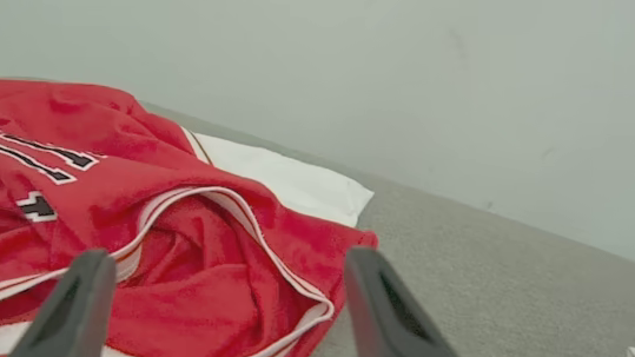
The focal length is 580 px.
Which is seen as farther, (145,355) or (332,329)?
(332,329)

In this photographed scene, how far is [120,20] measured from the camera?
657 mm

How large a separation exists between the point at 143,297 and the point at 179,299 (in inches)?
0.57

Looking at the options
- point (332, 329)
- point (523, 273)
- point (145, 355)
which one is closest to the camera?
point (145, 355)

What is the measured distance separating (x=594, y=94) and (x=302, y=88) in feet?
1.06

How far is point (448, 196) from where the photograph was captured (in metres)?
0.76

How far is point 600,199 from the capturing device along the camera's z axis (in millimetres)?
770

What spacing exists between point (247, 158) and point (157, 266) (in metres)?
0.15

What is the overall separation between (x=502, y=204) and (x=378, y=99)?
0.21 metres

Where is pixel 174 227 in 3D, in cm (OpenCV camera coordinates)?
(-5.8, 2.1, 23.3)

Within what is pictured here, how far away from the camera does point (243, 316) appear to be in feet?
0.74

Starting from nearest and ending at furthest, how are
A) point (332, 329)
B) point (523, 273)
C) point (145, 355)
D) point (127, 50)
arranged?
point (145, 355), point (332, 329), point (523, 273), point (127, 50)

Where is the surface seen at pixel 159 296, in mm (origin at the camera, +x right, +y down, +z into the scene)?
(-59, 45, 212)

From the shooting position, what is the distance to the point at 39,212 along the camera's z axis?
0.21 meters

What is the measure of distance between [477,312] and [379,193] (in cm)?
12.5

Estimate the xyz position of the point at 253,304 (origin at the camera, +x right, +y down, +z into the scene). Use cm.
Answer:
(-2.6, 5.2, 23.5)

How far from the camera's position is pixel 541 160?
2.444 ft

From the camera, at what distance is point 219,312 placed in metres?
0.22

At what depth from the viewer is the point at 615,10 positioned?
0.67m

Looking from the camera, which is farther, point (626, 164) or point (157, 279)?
point (626, 164)

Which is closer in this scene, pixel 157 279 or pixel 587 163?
pixel 157 279

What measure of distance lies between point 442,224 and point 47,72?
20.60 inches

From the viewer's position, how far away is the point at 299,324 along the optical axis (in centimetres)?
23.9
